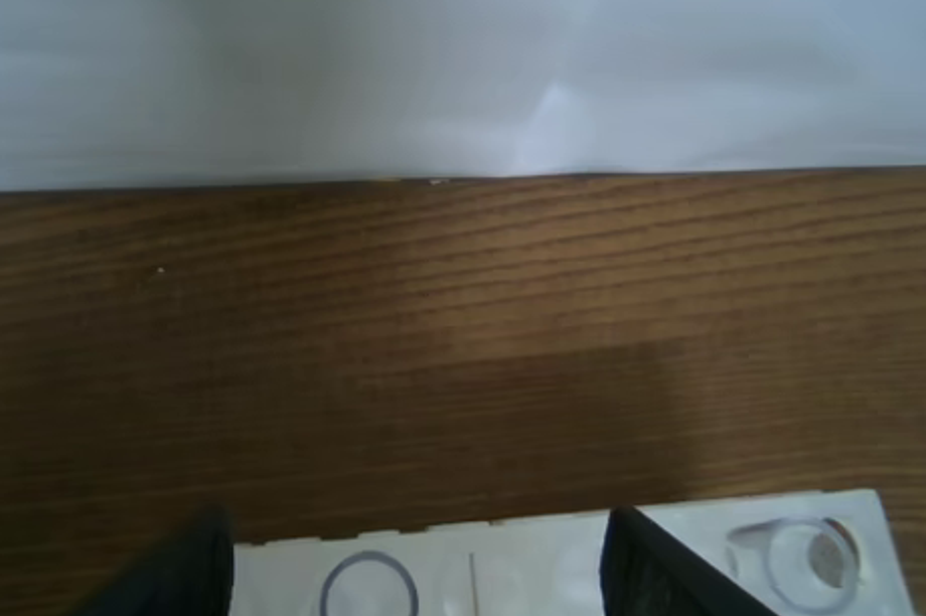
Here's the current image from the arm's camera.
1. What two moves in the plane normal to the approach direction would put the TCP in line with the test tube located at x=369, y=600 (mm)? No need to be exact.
left: 11mm, down: 44mm
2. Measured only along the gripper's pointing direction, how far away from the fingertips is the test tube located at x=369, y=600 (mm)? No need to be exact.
about 26mm
